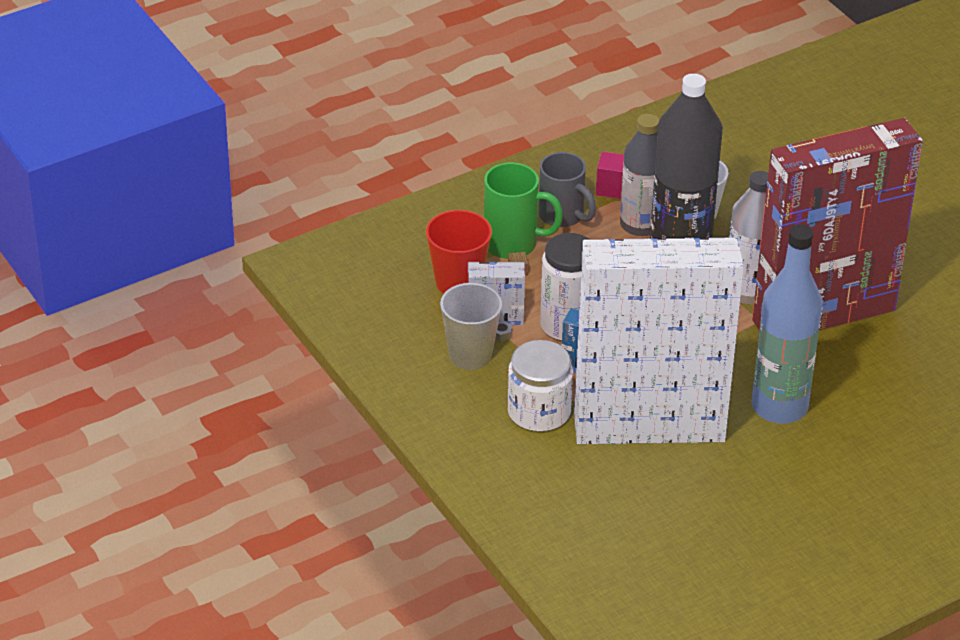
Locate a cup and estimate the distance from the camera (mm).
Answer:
(470,323), 3499 mm

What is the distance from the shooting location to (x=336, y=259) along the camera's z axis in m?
3.73

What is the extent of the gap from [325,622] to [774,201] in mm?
1158

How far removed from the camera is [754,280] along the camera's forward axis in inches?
143.52

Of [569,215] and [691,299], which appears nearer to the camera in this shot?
[691,299]

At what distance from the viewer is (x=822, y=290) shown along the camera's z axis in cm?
358.5

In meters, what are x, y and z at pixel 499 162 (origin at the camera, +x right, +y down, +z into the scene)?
(0.029, -0.232, 3.899)

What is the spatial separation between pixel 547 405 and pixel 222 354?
1.33 m

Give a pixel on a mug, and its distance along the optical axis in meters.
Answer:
(515, 209), 3.678 meters

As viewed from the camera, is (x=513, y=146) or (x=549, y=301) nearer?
(x=549, y=301)

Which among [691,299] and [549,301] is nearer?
[691,299]

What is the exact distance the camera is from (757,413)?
3515 mm

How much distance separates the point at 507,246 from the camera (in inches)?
146.61

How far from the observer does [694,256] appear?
328.2 cm

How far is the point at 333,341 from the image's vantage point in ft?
11.84

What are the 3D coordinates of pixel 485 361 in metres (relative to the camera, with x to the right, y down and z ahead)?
(0.007, 0.056, 3.570)

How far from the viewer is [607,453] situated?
136.13 inches

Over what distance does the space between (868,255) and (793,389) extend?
23.9 cm

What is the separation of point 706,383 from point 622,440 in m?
0.14
